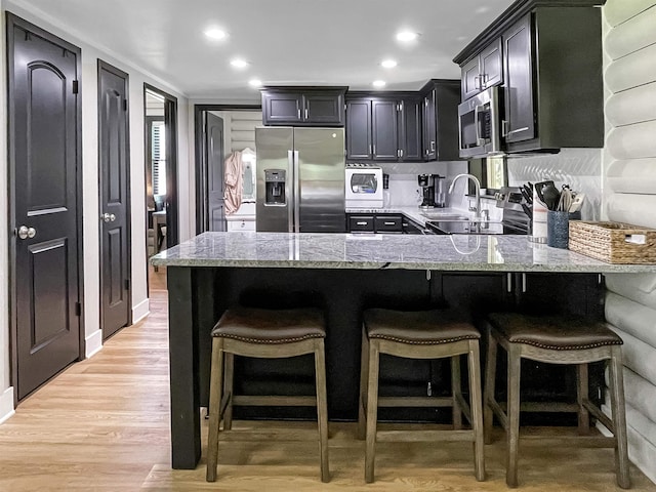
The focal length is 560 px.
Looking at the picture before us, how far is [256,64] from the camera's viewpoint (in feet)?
15.5

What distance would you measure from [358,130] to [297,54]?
6.02 ft

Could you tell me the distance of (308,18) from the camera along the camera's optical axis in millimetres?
3469

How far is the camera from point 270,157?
5.82 m

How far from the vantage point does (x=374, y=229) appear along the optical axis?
5.91 m

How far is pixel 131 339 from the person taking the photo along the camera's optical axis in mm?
4328

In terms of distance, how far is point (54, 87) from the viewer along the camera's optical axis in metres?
3.44

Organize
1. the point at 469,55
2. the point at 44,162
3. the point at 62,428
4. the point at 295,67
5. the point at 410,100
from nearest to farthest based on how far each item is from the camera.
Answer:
the point at 62,428 < the point at 44,162 < the point at 469,55 < the point at 295,67 < the point at 410,100

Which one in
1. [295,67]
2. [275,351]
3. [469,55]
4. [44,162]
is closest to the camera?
[275,351]

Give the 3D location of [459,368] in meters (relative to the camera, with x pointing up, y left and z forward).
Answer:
(-0.55, -0.59, 2.49)

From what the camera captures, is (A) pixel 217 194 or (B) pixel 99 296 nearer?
(B) pixel 99 296

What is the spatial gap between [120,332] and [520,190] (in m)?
3.28

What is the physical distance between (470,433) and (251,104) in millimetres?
5118

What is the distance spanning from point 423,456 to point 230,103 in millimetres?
5025

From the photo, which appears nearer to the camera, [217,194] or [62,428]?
[62,428]

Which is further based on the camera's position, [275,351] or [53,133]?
[53,133]

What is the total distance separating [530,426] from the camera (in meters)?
2.66

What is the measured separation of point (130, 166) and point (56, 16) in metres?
1.54

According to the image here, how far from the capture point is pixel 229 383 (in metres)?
2.51

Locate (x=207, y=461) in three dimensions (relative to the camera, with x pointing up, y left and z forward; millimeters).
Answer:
(-856, 478, 2211)

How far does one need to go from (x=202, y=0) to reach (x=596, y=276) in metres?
2.53

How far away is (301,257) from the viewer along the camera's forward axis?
2.21m

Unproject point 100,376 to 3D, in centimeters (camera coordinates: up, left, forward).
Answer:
(-82, 143, 351)
